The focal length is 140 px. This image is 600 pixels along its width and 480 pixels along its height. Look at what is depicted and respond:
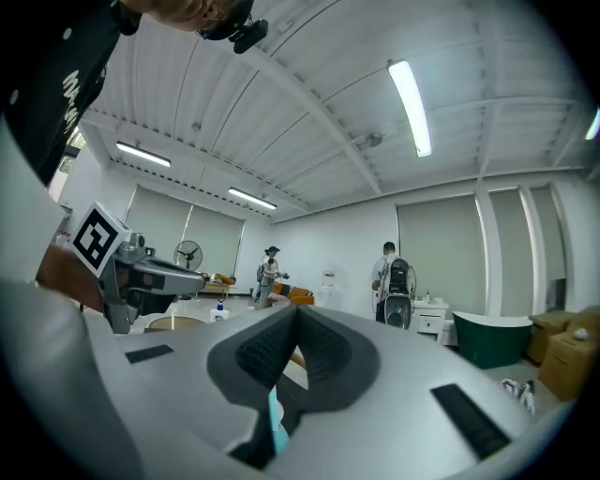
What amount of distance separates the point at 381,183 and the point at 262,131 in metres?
2.244

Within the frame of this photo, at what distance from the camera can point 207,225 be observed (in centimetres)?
370.0

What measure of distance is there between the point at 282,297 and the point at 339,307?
1.371m

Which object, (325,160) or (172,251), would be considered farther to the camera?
(172,251)

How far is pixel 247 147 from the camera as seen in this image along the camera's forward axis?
191.8 centimetres

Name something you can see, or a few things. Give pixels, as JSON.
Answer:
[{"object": "bottle", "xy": [277, 428]}]

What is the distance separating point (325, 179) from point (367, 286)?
7.147 ft

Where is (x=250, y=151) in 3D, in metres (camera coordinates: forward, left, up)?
(1.994, 0.810, 1.386)

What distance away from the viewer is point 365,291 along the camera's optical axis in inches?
94.44

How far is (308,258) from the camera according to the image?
3.544 m

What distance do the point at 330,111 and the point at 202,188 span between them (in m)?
3.603

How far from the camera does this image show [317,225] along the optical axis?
3612mm

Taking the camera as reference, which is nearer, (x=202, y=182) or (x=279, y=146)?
(x=279, y=146)

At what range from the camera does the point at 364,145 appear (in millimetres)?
1672

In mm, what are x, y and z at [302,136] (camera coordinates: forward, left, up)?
(1680, -17, 1377)

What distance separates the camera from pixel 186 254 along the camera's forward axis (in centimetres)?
282.7

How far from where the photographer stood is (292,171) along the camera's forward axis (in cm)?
244.1
